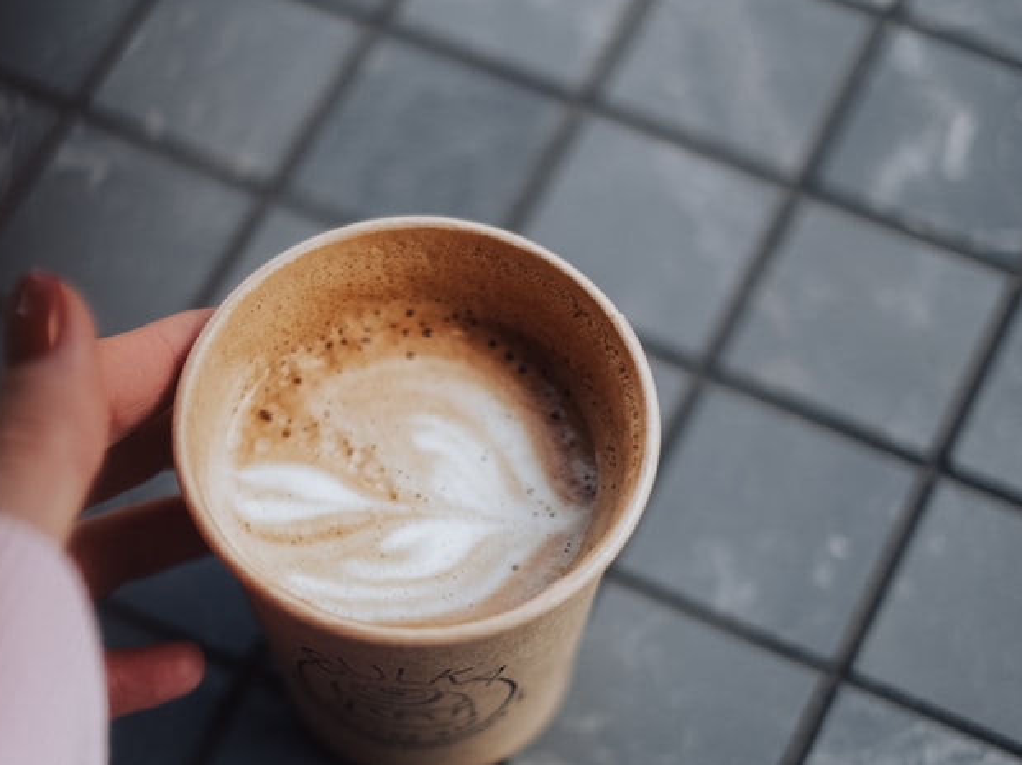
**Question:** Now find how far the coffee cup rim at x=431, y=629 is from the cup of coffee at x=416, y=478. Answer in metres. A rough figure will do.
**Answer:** The straight-line distance between the cup of coffee at x=416, y=478 and the coffee cup rim at x=431, y=629 is 0.04 metres.

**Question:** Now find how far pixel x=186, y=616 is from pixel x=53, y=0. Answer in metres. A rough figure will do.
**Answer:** The straight-line distance between pixel x=53, y=0 and pixel x=186, y=616 is 0.17 metres.

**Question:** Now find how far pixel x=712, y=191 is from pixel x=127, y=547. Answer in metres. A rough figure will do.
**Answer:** The straight-line distance between pixel x=127, y=547 and pixel x=712, y=191 is 0.17 metres.

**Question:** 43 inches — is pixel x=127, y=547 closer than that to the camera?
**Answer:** Yes

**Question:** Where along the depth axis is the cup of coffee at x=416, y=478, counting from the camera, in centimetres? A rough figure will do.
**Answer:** The cup of coffee at x=416, y=478 is at a depth of 38 centimetres.

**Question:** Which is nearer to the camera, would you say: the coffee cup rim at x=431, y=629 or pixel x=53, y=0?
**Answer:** Of the coffee cup rim at x=431, y=629 and pixel x=53, y=0, the shallower in depth is the coffee cup rim at x=431, y=629.

